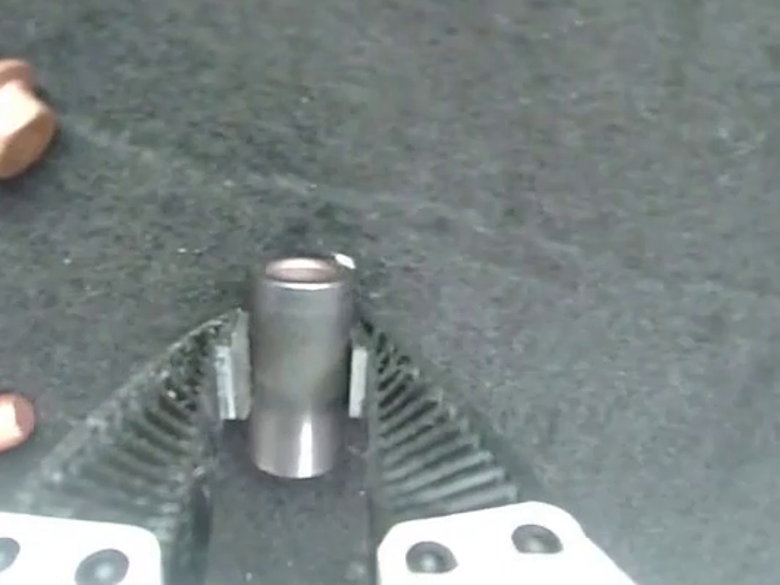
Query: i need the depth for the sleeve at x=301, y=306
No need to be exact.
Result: approx. 11 cm
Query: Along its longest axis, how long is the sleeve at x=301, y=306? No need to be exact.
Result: approx. 4 cm
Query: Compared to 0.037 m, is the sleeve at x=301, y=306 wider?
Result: no
